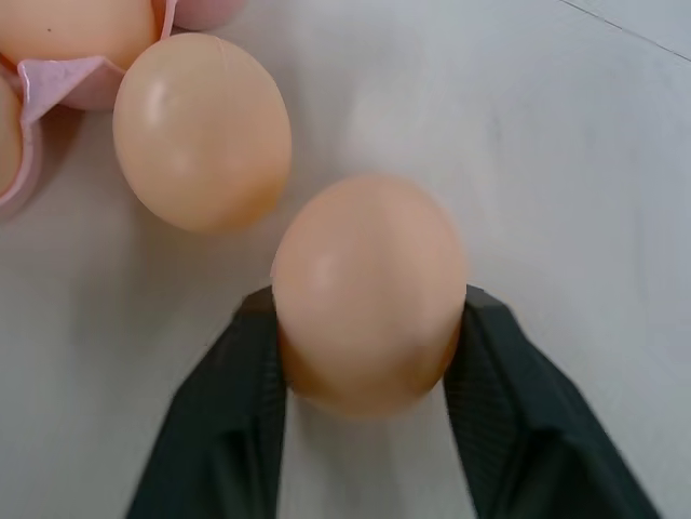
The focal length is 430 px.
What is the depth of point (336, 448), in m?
0.092
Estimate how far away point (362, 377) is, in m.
0.071
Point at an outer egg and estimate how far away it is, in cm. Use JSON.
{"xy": [367, 292], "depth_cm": 6.9}
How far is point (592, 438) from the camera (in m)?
0.060
